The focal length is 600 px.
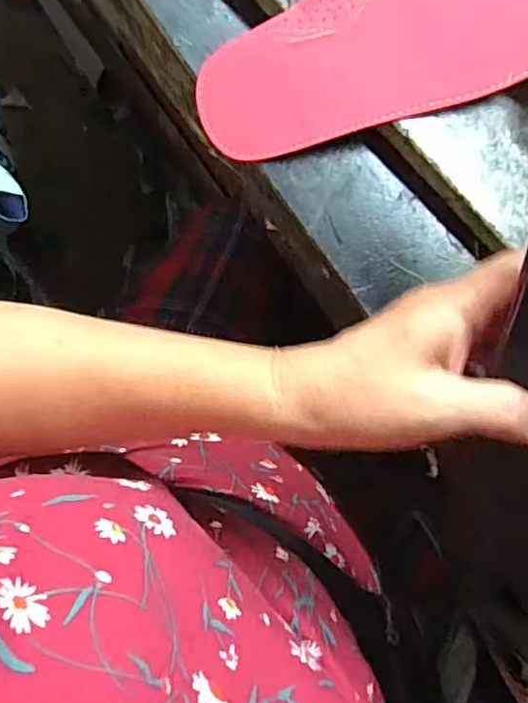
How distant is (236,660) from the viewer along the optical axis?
244 millimetres

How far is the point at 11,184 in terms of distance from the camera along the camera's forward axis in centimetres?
48.6

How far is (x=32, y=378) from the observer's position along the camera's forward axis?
27.3cm

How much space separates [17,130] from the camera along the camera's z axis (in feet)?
3.33

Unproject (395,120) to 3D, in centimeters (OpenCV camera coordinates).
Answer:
(7.5, -13.3, 34.1)

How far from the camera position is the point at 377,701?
1.108ft

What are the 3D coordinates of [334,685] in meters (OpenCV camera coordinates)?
(0.032, 0.152, 0.279)

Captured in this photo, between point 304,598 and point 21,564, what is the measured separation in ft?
0.57

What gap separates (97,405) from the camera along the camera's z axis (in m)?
0.28

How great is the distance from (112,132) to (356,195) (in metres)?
0.82

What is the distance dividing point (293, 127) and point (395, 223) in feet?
0.27

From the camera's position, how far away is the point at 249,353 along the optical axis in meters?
0.27

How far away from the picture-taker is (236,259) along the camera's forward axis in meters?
0.56

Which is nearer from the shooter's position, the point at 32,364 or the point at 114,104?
the point at 32,364

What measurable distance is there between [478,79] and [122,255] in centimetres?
82.6

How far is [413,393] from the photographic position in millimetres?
238

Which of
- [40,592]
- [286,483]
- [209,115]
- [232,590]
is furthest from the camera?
[286,483]

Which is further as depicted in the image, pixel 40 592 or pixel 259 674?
pixel 259 674

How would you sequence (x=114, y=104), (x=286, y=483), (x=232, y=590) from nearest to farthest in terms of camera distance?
1. (x=232, y=590)
2. (x=286, y=483)
3. (x=114, y=104)

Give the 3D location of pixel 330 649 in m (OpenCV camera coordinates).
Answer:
(0.034, 0.154, 0.318)

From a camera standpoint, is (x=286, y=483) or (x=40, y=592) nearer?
(x=40, y=592)

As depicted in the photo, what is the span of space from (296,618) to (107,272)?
86.2cm

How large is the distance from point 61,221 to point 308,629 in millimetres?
924
